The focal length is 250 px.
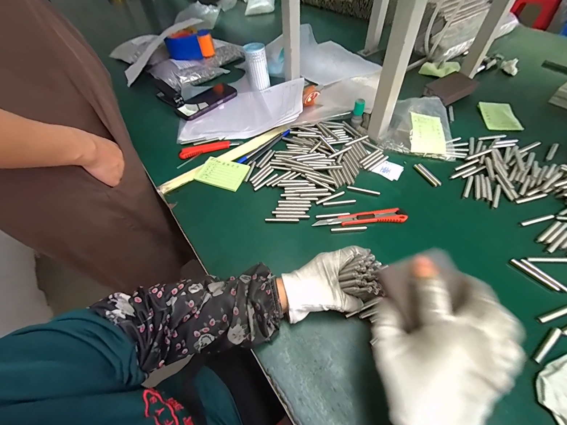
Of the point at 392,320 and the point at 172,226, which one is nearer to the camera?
the point at 392,320

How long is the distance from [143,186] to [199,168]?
125mm

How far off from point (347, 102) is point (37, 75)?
1.927 ft

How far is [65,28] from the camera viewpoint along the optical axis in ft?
1.237

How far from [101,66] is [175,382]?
0.604m

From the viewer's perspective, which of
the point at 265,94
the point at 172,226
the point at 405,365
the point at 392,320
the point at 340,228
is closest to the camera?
the point at 405,365

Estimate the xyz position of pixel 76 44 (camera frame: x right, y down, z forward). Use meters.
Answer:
(-0.334, -0.270, 0.404)

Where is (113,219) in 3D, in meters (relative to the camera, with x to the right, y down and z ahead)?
(-0.361, 0.015, 0.534)

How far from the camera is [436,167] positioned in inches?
19.28

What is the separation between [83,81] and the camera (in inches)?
17.20

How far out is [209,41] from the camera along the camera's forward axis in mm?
762

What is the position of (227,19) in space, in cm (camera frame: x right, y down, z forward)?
(-30.6, -105.3, 137.0)

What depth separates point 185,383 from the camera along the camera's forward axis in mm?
418

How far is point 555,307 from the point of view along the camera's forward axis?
1.081 ft

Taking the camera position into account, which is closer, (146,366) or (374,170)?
(146,366)

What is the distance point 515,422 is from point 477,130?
527mm

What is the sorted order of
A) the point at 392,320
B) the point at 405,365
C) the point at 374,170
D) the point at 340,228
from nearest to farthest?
the point at 405,365 < the point at 392,320 < the point at 340,228 < the point at 374,170

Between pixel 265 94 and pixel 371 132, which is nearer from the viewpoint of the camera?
pixel 371 132

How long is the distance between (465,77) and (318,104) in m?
0.368

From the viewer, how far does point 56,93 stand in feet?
1.366

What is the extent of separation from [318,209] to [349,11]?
1.075 metres

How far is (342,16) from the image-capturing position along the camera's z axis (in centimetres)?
111.0

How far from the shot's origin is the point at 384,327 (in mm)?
226
